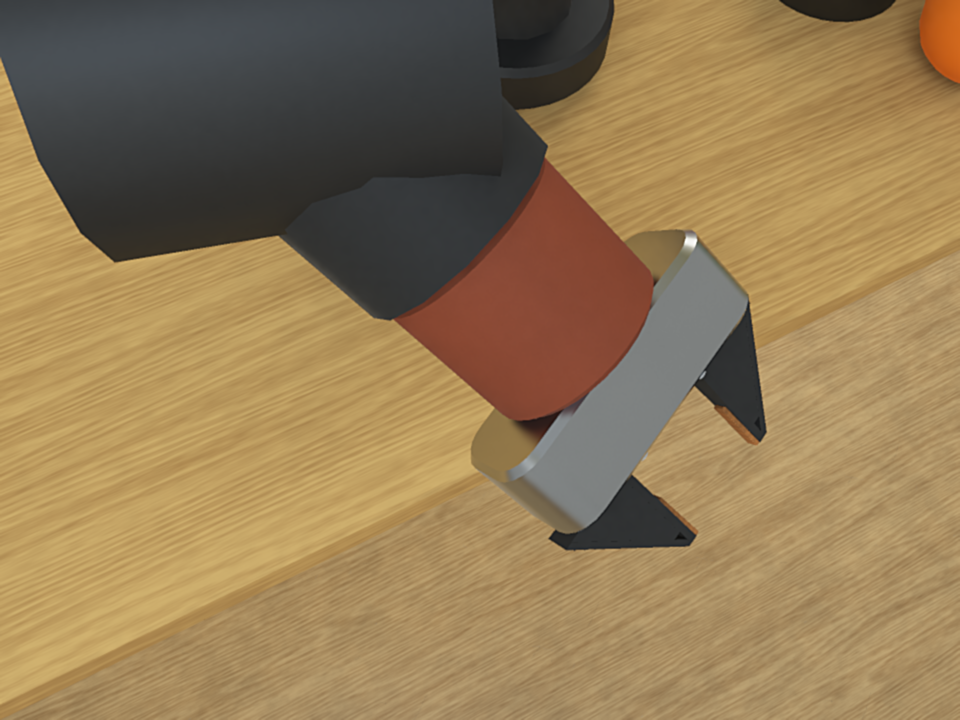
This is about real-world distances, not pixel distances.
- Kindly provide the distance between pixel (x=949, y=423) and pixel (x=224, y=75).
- 149.3 centimetres
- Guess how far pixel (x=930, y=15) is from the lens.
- 49.6 centimetres
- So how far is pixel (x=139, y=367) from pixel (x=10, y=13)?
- 28.9 centimetres
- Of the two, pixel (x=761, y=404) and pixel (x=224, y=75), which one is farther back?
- Pixel (x=761, y=404)
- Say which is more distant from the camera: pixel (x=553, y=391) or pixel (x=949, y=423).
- Pixel (x=949, y=423)
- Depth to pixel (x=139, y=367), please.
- 43.5 centimetres
